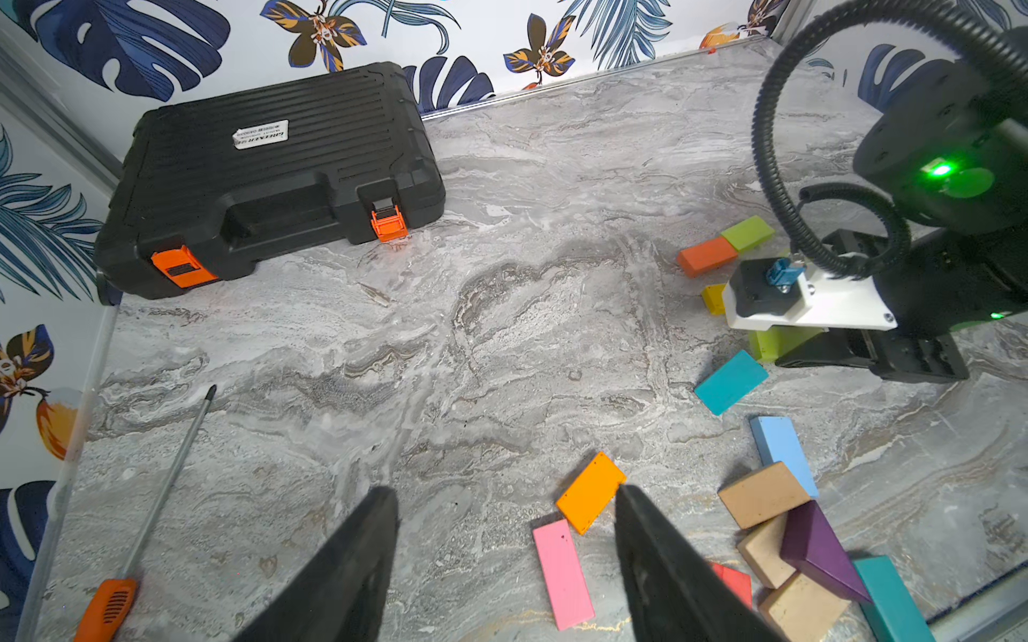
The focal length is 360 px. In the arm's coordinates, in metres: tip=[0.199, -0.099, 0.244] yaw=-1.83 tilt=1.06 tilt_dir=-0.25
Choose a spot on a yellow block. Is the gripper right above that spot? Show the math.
Yellow block: pixel (712, 292)
Spot straight below the gripper: (510, 542)
Error right in the picture ≈ 0.222 m
Error up in the picture ≈ 0.217 m
Picture right, in the arm's axes = (cos(yaw), sin(yaw)) = (cos(-1.83), sin(-1.83)) = (-0.256, -0.967)
Picture up, in the arm's axes = (-sin(yaw), cos(yaw)) = (0.967, -0.256)
Move = error right · picture right + error up · picture up = 0.222 · (-0.256, -0.967) + 0.217 · (0.967, -0.256) = (0.153, -0.270) m
Target = tip + move = (0.199, -0.099) + (0.153, -0.270) = (0.352, -0.369) m
Distance to move = √(0.153² + (-0.270)²) = 0.310 m
Lined up (within 0.02 m)? 0.310 ≥ 0.02, so no
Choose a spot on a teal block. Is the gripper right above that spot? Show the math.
Teal block: pixel (894, 616)
Spot straight below the gripper: (510, 542)
Error right in the picture ≈ 0.265 m
Error up in the picture ≈ -0.041 m
Picture right, in the arm's axes = (cos(yaw), sin(yaw)) = (cos(-1.83), sin(-1.83)) = (-0.256, -0.967)
Picture up, in the arm's axes = (-sin(yaw), cos(yaw)) = (0.967, -0.256)
Move = error right · picture right + error up · picture up = 0.265 · (-0.256, -0.967) + (-0.041) · (0.967, -0.256) = (-0.107, -0.246) m
Target = tip + move = (0.199, -0.099) + (-0.107, -0.246) = (0.092, -0.345) m
Distance to move = √((-0.107)² + (-0.246)²) = 0.268 m
Lined up (within 0.02 m)? 0.268 ≥ 0.02, so no
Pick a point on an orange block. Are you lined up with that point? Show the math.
Orange block: pixel (590, 493)
Spot straight below the gripper: (510, 542)
Error right in the picture ≈ 0.066 m
Error up in the picture ≈ 0.032 m
Picture right, in the arm's axes = (cos(yaw), sin(yaw)) = (cos(-1.83), sin(-1.83)) = (-0.256, -0.967)
Picture up, in the arm's axes = (-sin(yaw), cos(yaw)) = (0.967, -0.256)
Move = error right · picture right + error up · picture up = 0.066 · (-0.256, -0.967) + 0.032 · (0.967, -0.256) = (0.014, -0.072) m
Target = tip + move = (0.199, -0.099) + (0.014, -0.072) = (0.213, -0.171) m
Distance to move = √(0.014² + (-0.072)²) = 0.073 m
Lined up (within 0.02 m)? 0.073 ≥ 0.02, so no
